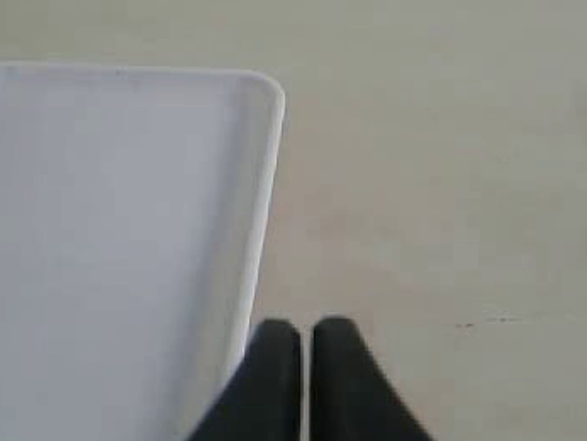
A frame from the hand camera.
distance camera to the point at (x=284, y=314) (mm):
341
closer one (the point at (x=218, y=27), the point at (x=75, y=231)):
point at (x=75, y=231)
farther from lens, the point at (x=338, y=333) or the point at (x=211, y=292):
point at (x=211, y=292)
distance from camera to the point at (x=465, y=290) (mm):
349
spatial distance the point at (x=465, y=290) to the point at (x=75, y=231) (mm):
171
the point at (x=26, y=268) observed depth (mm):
356
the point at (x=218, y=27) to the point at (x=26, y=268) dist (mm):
234
